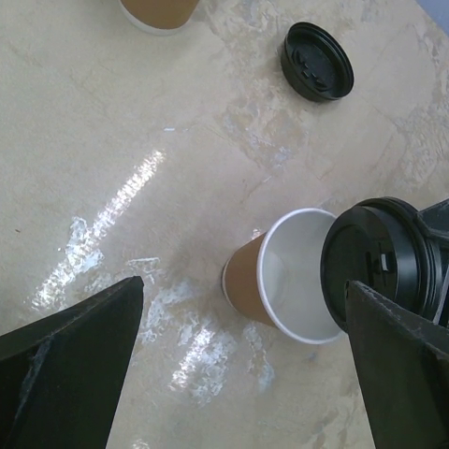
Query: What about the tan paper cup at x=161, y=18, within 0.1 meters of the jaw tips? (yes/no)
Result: No
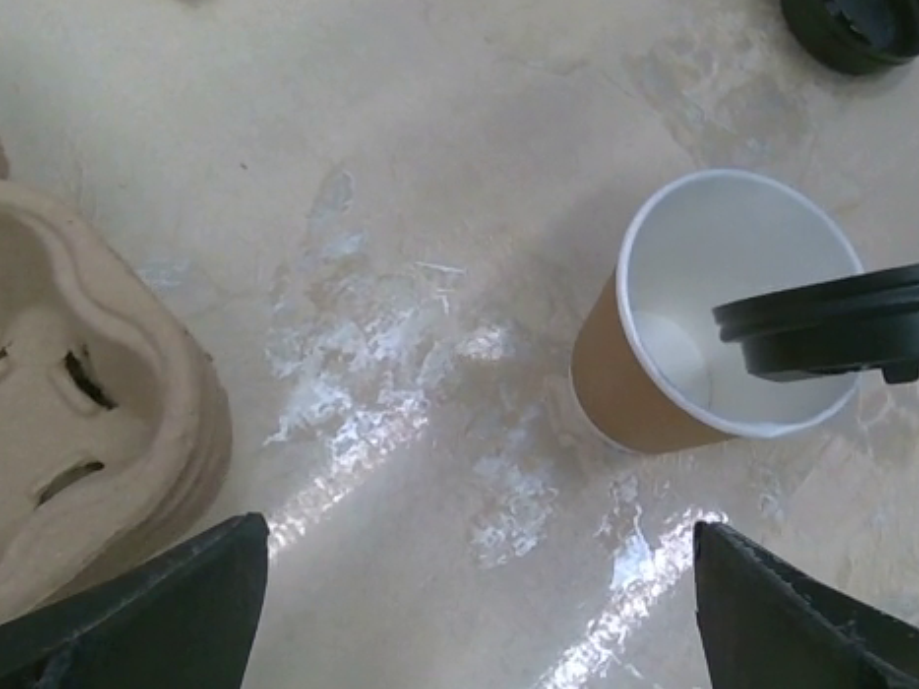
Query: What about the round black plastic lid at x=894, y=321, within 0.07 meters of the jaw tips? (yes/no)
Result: No
